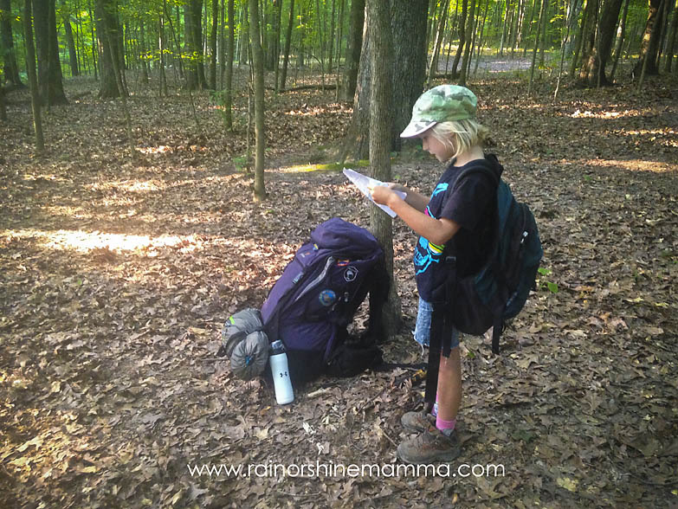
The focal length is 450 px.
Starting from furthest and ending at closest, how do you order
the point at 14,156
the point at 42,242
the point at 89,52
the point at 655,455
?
the point at 89,52, the point at 14,156, the point at 42,242, the point at 655,455

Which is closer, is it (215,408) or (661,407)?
(661,407)

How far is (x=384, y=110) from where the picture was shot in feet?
10.6

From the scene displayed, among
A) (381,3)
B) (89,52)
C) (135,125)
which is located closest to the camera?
(381,3)

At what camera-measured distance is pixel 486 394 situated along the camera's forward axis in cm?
314

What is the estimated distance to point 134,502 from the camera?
8.68 feet

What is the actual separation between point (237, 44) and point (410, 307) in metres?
33.5

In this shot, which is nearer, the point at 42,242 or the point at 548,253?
the point at 548,253

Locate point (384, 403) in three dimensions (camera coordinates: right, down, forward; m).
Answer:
(0.32, 1.04, 3.13)

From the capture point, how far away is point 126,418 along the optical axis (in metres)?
3.27

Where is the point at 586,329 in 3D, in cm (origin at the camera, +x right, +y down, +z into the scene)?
(203, 62, 370)

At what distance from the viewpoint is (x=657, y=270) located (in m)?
4.37

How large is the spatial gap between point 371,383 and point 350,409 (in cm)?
29

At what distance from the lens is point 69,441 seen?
307 cm

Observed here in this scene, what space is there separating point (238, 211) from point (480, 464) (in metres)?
5.58

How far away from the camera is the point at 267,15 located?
68.5 ft

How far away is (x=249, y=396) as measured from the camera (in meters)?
3.39

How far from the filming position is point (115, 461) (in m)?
2.90

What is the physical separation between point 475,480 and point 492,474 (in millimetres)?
101

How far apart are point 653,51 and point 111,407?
18.4 meters

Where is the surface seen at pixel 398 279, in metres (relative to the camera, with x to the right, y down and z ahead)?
(0.64, 0.26, 4.83)

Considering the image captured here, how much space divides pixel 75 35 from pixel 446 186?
1401 inches

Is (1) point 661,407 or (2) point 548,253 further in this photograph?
(2) point 548,253
